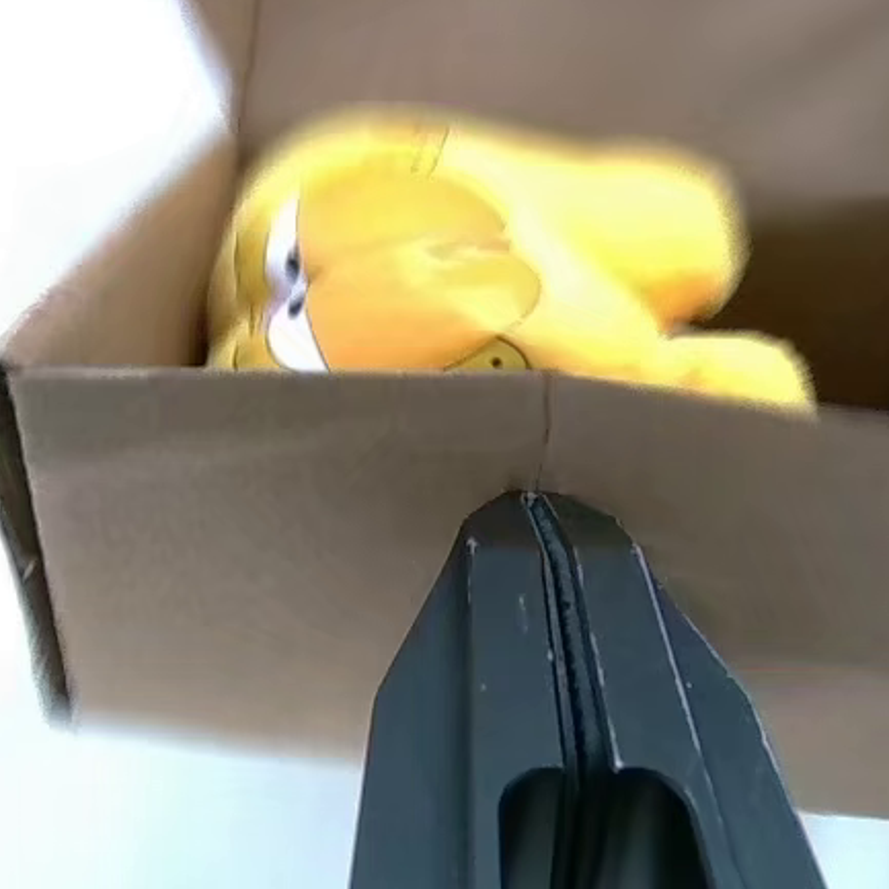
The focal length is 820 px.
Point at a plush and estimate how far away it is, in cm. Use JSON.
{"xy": [397, 241], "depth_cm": 12.7}
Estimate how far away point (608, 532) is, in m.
0.09
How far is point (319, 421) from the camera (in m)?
0.09
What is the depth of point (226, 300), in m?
0.15
